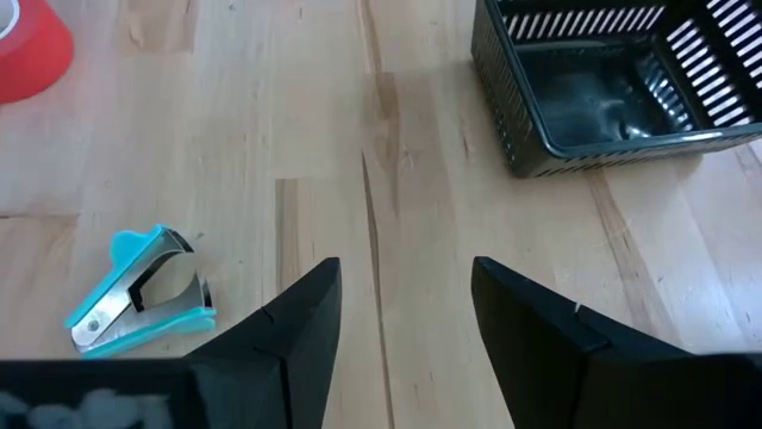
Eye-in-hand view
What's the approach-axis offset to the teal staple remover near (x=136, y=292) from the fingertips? 3.8 cm
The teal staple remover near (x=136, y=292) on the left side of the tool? yes
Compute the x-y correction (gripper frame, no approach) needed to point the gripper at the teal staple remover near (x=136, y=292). left: 10.8 cm and down: 2.9 cm
